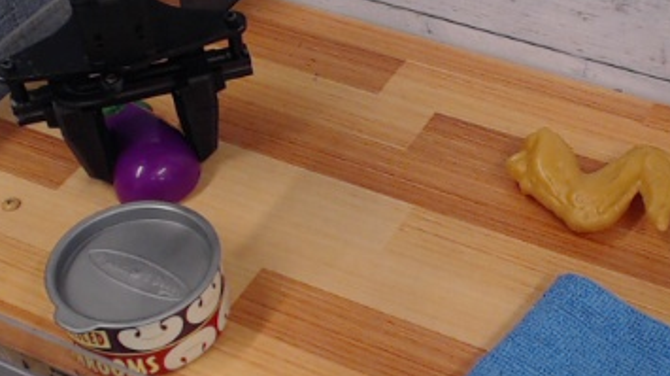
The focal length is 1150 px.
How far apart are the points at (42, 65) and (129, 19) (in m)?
0.045
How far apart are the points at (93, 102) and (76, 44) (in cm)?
2.6
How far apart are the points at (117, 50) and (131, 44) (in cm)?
0.6
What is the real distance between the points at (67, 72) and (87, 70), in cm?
0.8
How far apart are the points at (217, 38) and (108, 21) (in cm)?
4.8
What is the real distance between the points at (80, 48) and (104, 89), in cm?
2.0
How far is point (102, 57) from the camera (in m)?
0.462
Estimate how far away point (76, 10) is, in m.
0.441
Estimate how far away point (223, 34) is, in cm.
47.9
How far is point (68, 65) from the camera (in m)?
0.466
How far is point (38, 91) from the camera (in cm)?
48.2
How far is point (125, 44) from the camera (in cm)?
46.0
